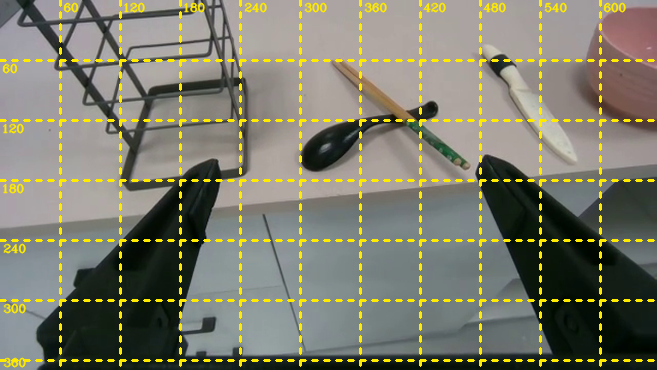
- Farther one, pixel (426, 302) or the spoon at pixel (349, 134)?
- pixel (426, 302)
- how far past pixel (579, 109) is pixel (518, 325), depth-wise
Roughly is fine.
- 23 in
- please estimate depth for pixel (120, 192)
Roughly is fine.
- 12 in
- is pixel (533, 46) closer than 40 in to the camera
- yes
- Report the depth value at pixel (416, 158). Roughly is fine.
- 12 in
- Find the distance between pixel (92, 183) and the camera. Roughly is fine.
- 12 in
